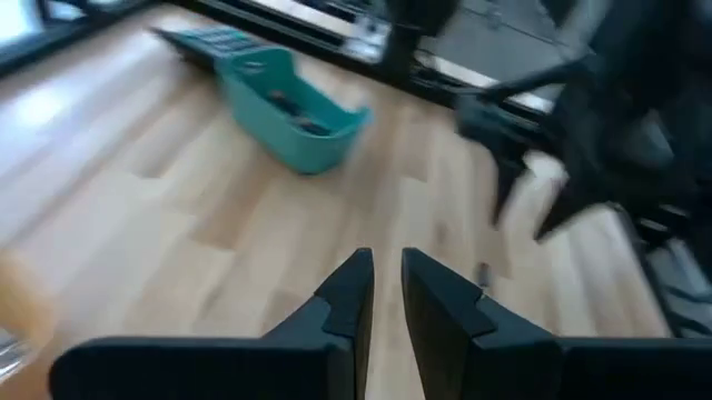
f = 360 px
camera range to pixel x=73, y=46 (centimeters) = 40.6
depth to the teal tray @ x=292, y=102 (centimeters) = 43.5
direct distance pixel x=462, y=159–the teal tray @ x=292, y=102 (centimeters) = 23.2
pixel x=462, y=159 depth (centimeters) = 48.1
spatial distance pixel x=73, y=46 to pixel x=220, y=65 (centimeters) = 17.5
